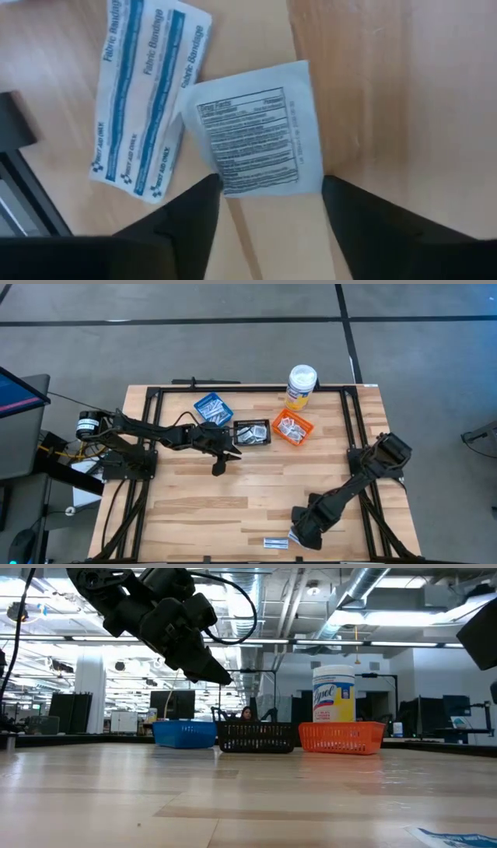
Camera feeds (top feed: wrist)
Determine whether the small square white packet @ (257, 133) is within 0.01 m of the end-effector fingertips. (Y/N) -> N
